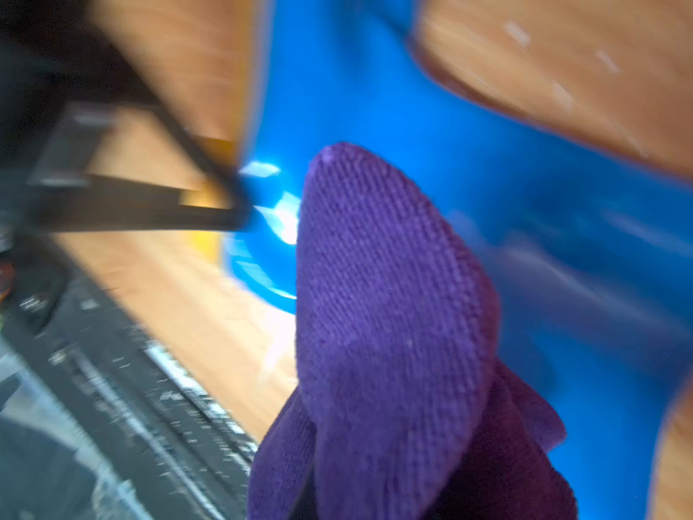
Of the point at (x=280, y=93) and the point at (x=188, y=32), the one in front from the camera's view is the point at (x=280, y=93).
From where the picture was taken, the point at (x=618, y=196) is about 15.0 cm away.
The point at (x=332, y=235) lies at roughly 6.8 cm from the camera.
